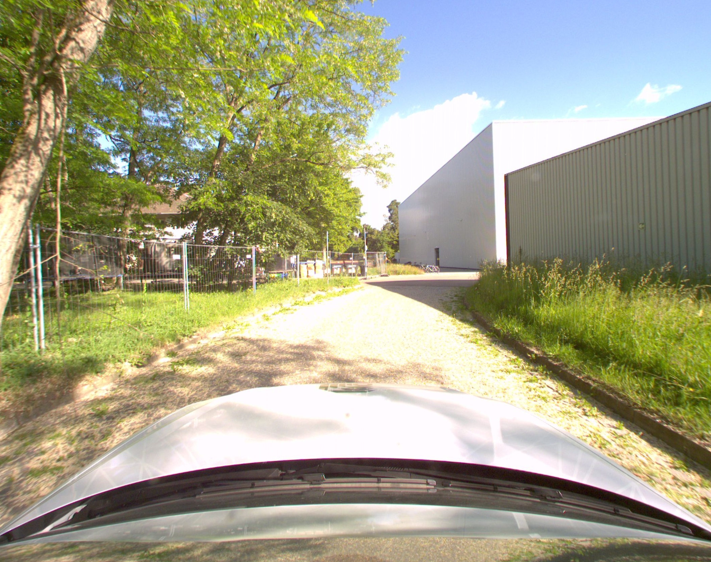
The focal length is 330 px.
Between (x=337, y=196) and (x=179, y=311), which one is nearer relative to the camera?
(x=179, y=311)

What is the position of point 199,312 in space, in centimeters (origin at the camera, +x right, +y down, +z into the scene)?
(-370, 72, 760)

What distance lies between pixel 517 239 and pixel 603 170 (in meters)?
5.58

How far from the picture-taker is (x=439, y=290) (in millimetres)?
15344

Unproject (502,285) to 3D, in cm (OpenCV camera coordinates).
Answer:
(386, 9, 888)

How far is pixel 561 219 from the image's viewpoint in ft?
43.5

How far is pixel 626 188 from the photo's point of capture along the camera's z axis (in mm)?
10299

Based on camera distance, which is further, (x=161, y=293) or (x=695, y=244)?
(x=161, y=293)

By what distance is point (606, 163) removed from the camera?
11.0 meters

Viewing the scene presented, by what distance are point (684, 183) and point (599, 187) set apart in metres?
2.68

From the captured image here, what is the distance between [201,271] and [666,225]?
1538cm

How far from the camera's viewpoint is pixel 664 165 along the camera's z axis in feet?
29.8

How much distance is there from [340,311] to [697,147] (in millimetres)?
9907

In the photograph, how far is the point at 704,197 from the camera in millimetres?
8248

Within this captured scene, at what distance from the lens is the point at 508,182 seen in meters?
17.1

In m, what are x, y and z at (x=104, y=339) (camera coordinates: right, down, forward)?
(-3.82, 0.87, 4.85)

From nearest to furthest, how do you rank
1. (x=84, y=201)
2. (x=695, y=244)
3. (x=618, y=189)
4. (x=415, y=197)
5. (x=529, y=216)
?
(x=695, y=244) → (x=618, y=189) → (x=529, y=216) → (x=84, y=201) → (x=415, y=197)

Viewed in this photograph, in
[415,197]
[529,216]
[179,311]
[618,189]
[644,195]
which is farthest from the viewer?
[415,197]

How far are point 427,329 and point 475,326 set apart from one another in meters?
1.29

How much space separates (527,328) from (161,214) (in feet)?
138

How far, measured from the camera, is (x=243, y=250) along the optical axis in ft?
39.4

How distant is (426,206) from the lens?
182 feet

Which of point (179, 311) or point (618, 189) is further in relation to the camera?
point (618, 189)
